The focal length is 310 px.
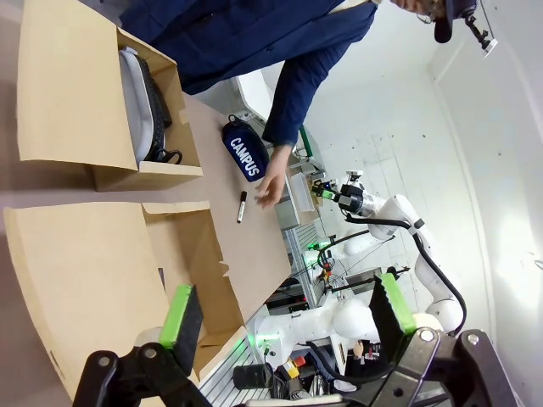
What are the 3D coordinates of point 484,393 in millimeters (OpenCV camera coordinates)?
(64, 56, 64)

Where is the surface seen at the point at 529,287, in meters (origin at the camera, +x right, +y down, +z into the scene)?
(2.715, 0.833, 2.349)

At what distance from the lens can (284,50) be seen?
747 mm

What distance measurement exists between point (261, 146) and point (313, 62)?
1.067 feet

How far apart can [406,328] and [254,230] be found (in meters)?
0.857

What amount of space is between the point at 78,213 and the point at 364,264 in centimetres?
344.1

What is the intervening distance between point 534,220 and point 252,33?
2996 mm

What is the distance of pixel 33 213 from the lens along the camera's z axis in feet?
0.621

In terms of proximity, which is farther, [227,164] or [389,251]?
[389,251]

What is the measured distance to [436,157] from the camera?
131.00 inches

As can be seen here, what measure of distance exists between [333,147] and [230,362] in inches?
124.80

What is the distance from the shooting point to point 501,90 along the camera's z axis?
2145 mm

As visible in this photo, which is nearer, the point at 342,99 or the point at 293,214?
the point at 293,214

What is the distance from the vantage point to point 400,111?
3416 millimetres

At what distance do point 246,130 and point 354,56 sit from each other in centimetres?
253.5

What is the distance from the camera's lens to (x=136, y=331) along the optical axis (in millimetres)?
266

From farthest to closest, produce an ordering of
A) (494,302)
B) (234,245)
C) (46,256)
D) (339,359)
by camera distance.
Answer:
(494,302) → (339,359) → (234,245) → (46,256)

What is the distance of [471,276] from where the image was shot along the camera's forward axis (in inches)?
126.92

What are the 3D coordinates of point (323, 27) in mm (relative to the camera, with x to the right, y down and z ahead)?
(135, -466, 694)

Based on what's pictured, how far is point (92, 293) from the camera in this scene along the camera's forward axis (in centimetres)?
22.9

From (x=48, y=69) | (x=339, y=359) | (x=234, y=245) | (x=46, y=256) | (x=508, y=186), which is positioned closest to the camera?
(x=46, y=256)

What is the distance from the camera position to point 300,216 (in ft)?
7.062

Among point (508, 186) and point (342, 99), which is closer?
point (508, 186)
